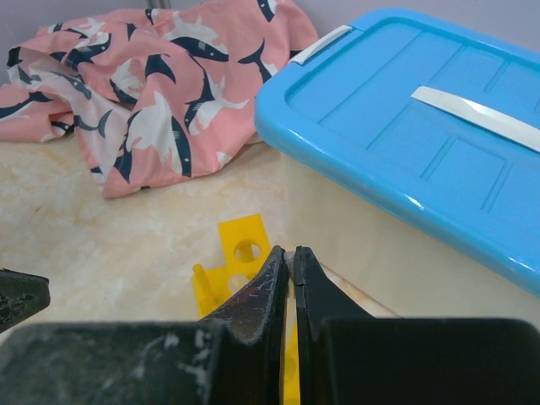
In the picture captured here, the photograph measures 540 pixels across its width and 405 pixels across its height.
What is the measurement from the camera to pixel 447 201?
21.1cm

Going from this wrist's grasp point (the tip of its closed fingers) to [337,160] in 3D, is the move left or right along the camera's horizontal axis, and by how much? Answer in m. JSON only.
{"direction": "right", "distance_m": 0.034}

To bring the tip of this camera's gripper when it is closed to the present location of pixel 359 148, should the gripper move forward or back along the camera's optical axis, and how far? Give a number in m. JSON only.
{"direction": "forward", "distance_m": 0.091}

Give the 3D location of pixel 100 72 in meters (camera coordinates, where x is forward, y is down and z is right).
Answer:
(0.510, -0.175, -0.225)

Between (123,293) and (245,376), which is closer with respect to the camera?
(245,376)

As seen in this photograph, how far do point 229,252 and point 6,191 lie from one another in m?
0.334

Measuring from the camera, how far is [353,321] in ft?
0.109

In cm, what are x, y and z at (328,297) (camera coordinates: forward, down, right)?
(9.0, 2.4, 1.5)

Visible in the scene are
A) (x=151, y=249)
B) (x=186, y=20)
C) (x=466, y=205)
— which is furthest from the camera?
(x=186, y=20)

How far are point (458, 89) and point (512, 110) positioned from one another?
0.045m

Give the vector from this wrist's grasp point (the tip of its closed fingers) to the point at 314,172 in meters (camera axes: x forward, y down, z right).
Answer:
(0.129, -0.044, 0.024)

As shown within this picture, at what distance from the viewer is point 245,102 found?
486mm

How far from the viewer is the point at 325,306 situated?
85 mm

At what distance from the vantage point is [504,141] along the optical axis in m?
0.253

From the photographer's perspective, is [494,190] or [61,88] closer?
[494,190]

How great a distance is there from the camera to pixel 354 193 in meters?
0.259

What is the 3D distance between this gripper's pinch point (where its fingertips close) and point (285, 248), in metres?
0.262

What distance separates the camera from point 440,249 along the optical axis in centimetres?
23.6

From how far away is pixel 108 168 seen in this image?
48.4 centimetres

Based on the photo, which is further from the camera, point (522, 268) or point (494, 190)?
point (494, 190)

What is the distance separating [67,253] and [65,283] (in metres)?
0.036

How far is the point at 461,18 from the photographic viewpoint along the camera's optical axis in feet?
1.325

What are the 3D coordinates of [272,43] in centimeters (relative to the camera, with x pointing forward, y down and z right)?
(48.9, -21.3, 0.5)

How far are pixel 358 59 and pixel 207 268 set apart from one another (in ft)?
0.845

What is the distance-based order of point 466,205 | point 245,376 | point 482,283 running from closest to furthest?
point 245,376
point 466,205
point 482,283

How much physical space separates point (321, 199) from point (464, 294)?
0.130 m

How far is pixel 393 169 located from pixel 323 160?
0.150ft
